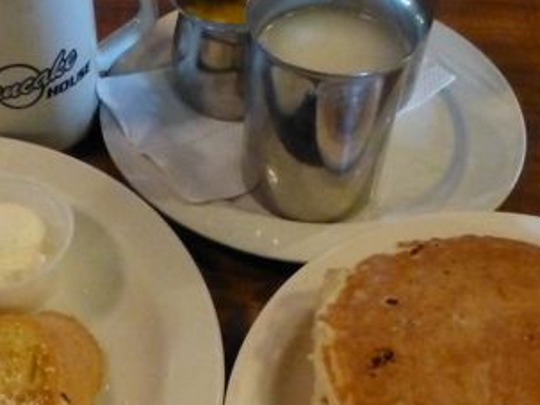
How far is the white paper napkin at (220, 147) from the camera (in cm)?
46.8
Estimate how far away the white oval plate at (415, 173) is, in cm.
46.1
